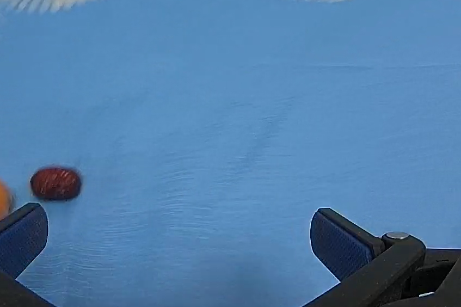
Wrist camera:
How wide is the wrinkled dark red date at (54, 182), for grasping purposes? I'd estimate 21 mm.
